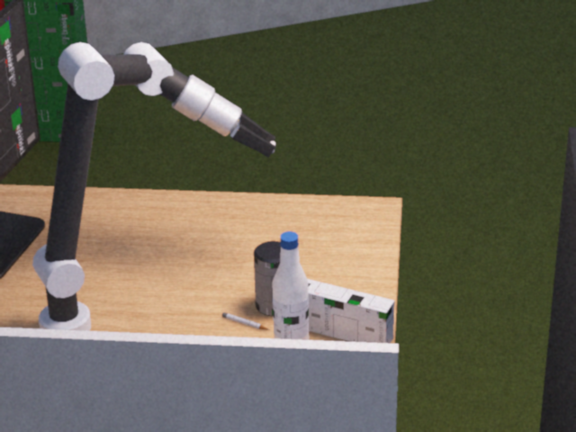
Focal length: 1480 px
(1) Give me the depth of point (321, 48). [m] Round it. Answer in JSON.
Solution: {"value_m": 5.5}
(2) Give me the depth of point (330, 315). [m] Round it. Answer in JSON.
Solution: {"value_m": 2.5}
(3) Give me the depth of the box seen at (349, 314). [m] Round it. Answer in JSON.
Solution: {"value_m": 2.5}
